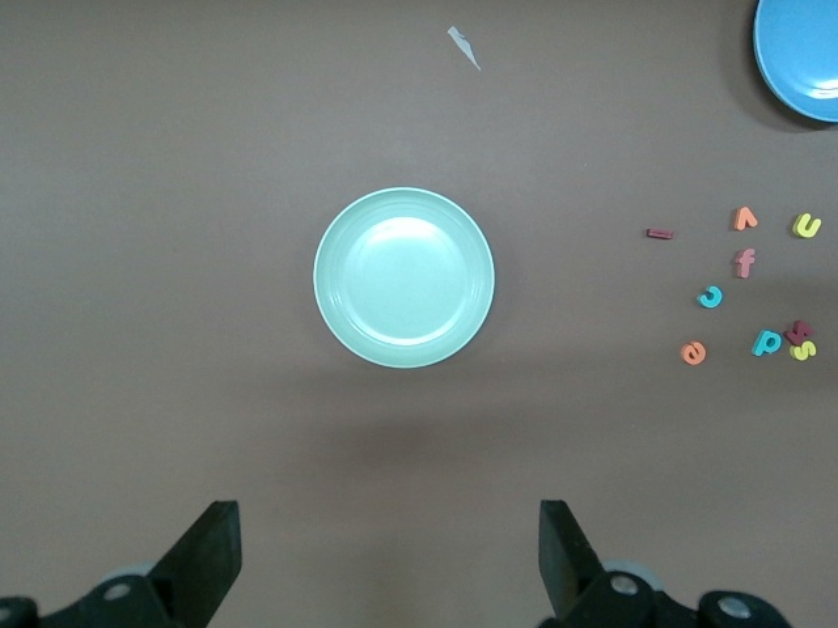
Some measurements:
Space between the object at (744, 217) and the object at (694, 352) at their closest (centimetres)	13.4
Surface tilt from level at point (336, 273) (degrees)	27
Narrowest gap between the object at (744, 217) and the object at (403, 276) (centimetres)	27.8
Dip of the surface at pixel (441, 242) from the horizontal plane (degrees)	4
